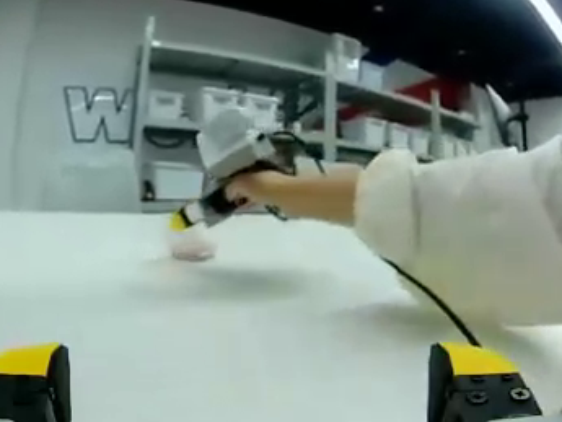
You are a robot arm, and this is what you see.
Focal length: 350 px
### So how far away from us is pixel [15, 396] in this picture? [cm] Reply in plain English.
From where the picture was taken, pixel [15, 396] is about 6.0 cm away.

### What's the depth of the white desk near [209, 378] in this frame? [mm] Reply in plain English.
The white desk near [209, 378] sits 196 mm from the camera.

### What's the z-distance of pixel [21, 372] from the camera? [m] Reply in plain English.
From the viewpoint of this photo, pixel [21, 372] is 0.071 m away.

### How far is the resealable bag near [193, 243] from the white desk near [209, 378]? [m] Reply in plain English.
Measured in 3D, the distance from the resealable bag near [193, 243] to the white desk near [209, 378] is 0.322 m.

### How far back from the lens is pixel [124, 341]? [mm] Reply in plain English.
The range from the camera to pixel [124, 341] is 229 mm.

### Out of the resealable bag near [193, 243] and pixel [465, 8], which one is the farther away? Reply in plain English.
Looking at the resealable bag near [193, 243] and pixel [465, 8], the one further back is pixel [465, 8].

